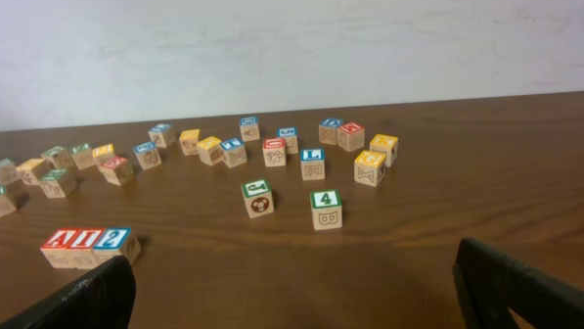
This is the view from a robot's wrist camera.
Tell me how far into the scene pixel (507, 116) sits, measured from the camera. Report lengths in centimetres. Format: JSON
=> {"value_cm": 51.5}
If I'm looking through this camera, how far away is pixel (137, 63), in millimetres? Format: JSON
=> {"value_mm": 581}
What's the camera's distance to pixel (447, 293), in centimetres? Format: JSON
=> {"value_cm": 26.4}
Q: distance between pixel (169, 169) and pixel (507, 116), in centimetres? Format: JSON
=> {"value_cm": 54.1}
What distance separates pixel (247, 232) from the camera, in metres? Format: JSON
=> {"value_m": 0.349}
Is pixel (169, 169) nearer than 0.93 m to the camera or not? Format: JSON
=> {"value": true}
